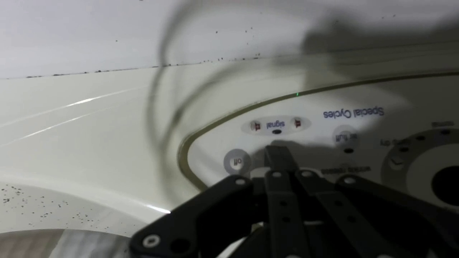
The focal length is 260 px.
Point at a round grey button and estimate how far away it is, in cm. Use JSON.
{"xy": [236, 159], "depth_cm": 17.8}
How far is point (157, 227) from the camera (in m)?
0.091
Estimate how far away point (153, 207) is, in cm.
17.4
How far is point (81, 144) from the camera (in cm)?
18.6
